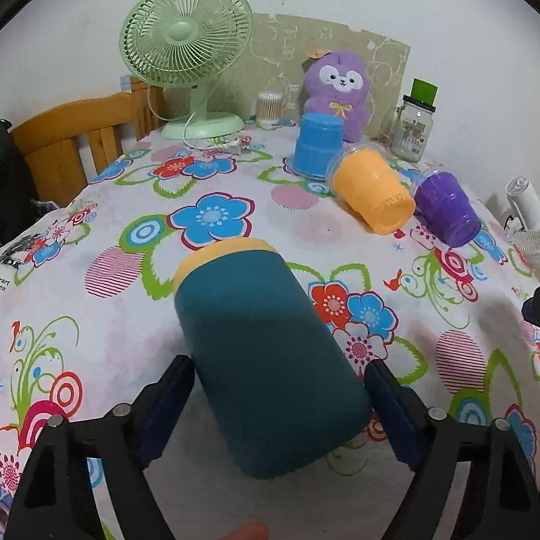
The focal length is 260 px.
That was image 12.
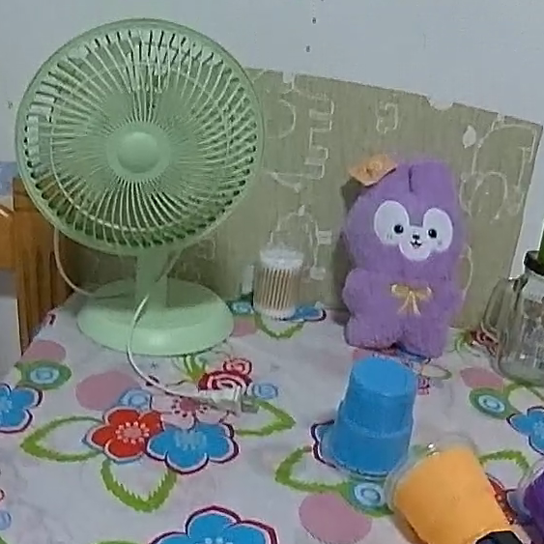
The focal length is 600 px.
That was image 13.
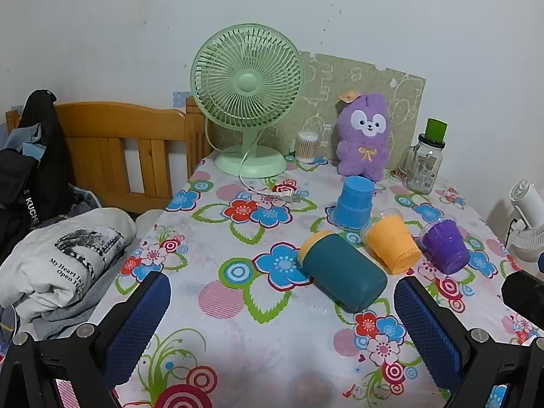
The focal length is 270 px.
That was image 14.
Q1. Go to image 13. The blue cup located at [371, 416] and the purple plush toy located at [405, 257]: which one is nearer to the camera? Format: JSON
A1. {"answer": "blue cup"}

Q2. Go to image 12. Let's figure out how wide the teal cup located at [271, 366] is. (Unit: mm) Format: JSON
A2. {"answer_mm": 59}

